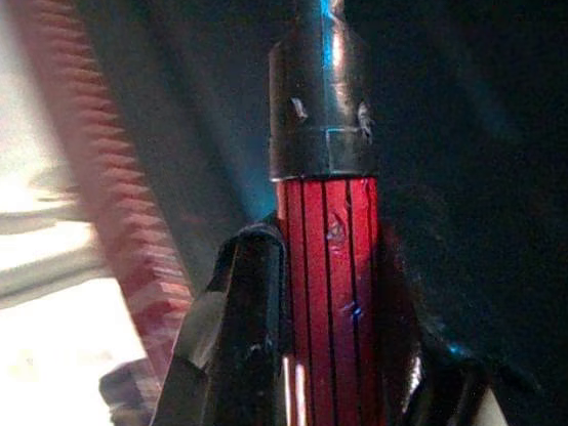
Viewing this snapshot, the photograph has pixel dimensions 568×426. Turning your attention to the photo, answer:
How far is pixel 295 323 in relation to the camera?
0.08 metres

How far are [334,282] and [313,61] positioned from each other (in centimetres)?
4.1

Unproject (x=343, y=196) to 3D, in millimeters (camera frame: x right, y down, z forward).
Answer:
(11, -3, 77)

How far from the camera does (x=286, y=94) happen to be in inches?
3.12

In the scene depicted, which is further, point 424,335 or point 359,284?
point 359,284

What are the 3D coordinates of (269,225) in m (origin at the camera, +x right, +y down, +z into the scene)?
(-0.003, 0.002, 0.080)

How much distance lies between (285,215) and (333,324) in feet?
0.07

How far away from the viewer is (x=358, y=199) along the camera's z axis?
0.08 m

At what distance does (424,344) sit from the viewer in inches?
2.25

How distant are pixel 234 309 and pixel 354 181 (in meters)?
0.03

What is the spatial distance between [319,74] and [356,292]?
4.1 cm

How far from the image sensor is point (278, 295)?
6.8cm

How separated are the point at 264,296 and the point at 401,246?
0.03 m

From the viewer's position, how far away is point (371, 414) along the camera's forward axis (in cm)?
8.2

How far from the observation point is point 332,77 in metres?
0.08

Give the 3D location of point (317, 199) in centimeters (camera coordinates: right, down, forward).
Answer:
(0.6, -0.3, 7.8)

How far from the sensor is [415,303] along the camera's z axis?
6.3 cm

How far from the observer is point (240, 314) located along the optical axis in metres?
0.06

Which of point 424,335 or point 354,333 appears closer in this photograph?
point 424,335

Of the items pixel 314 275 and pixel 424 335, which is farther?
pixel 314 275

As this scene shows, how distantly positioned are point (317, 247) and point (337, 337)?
0.69 inches
